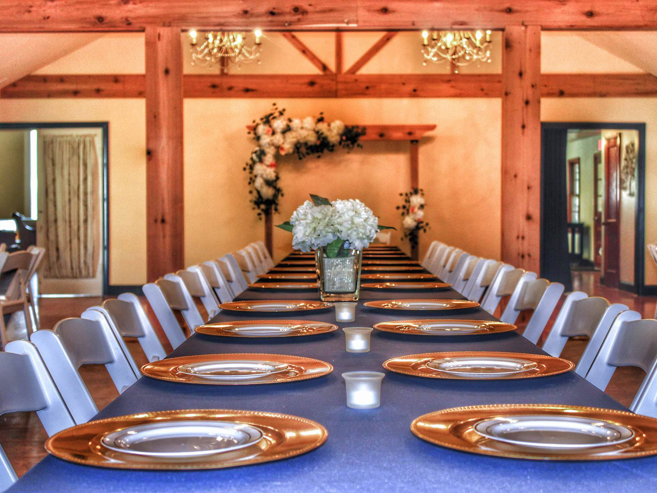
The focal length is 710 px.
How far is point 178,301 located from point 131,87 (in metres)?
6.94

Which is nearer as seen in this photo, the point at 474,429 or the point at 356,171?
the point at 474,429

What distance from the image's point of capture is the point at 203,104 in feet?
30.2

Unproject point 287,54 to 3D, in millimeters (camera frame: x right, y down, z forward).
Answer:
(-531, -2485, 9205)

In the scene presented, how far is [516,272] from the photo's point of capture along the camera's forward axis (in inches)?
139

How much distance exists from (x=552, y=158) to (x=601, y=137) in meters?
3.33

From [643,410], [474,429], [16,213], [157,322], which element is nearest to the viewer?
[474,429]

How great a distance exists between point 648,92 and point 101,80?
715 centimetres

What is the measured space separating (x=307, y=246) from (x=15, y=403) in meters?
1.48

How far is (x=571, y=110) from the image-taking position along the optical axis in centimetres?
927

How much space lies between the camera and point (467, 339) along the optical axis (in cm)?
199

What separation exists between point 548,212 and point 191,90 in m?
5.07

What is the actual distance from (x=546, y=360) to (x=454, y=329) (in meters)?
0.54

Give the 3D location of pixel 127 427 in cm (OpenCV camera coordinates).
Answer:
(-32, 28, 112)

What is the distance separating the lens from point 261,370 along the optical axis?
5.16ft

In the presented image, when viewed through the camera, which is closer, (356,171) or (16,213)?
(356,171)

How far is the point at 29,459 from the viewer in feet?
10.0

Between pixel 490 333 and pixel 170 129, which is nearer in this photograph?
pixel 490 333

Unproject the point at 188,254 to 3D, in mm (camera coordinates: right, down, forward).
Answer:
(-1842, 100, 9325)

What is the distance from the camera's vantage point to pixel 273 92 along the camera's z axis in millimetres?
9150

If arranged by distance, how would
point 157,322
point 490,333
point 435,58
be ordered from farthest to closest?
point 435,58 > point 157,322 > point 490,333

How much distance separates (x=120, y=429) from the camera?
1.10 meters

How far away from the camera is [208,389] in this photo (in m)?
1.43
